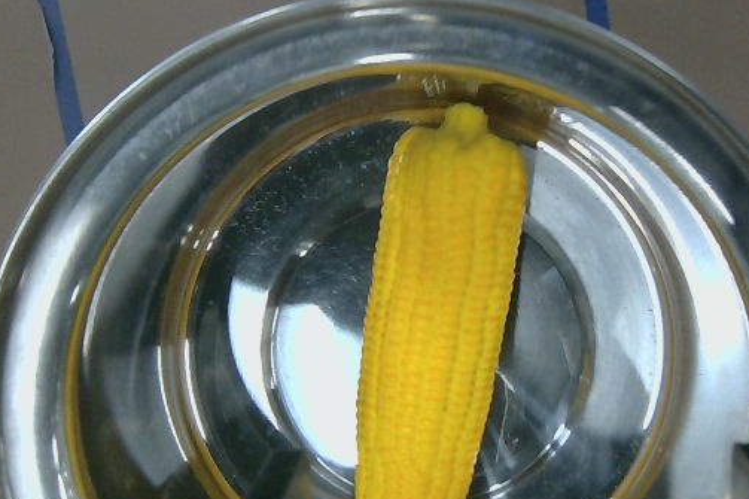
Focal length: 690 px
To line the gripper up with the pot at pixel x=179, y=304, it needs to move 11.8 cm to the left.
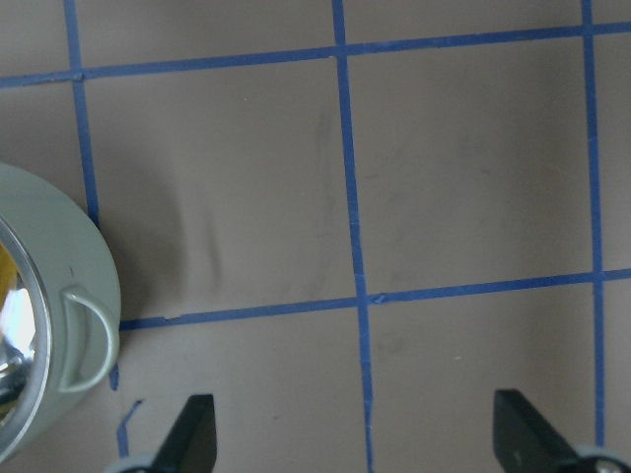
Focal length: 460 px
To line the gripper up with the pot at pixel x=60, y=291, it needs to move 18.8 cm to the left.
